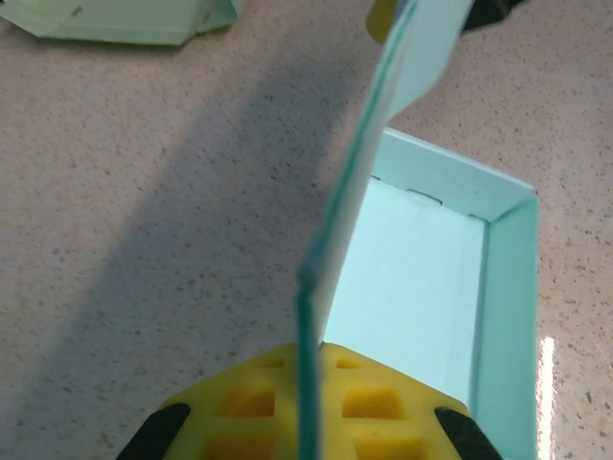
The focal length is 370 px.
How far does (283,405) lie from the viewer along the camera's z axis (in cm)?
6.4

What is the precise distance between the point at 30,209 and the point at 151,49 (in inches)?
7.66

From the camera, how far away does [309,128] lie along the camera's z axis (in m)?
0.308

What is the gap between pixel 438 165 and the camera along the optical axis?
0.221 meters

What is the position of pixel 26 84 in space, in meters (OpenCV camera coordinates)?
(-0.269, -0.139, 0.354)

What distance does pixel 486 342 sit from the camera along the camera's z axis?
0.211 meters

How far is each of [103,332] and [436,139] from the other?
0.276 meters

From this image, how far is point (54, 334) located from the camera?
0.236m

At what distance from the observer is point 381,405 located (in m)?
0.071

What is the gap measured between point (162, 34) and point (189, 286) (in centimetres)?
26.1

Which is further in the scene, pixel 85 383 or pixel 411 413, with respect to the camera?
pixel 85 383

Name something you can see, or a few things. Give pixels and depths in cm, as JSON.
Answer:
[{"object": "box tray", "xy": [421, 288], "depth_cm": 22.6}]

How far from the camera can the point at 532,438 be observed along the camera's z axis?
16.3 centimetres

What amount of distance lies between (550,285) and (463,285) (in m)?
0.058

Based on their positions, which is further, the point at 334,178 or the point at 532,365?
the point at 334,178

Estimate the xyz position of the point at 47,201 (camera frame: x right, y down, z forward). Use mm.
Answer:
(-201, -22, 286)

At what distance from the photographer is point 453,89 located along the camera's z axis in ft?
1.055

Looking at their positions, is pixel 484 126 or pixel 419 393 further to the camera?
pixel 484 126
